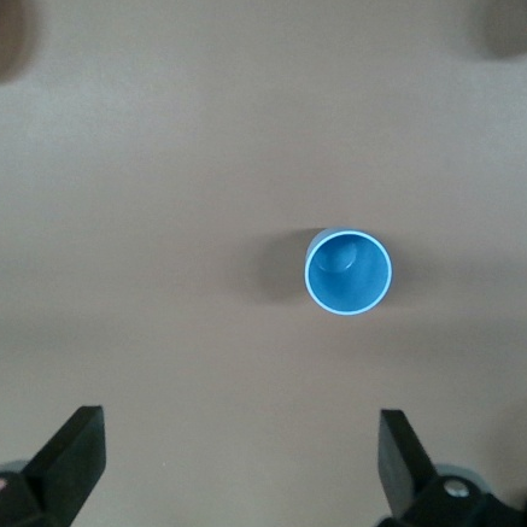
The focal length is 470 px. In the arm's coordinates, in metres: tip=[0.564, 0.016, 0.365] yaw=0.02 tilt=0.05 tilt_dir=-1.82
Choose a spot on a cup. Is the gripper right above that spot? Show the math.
Cup: pixel (347, 273)
Spot straight below the gripper: (267, 250)
Gap right in the picture ≈ 0.088 m
Gap up in the picture ≈ -0.022 m
Picture right, in the arm's axes = (cos(yaw), sin(yaw)) = (cos(0.02), sin(0.02)) = (1.000, 0.020)
Picture up, in the arm's axes = (-sin(yaw), cos(yaw)) = (-0.020, 1.000)
Move = gap right × picture right + gap up × picture up = 0.088 × (1.000, 0.020) + (-0.022) × (-0.020, 1.000) = (0.088, -0.020) m
Goal = tip + move = (0.564, 0.016) + (0.088, -0.020) = (0.652, -0.004) m
Distance to move = √(0.088² + (-0.020)²) = 0.090 m
Lined up (within 0.02 m)? 0.090 ≥ 0.02, so no
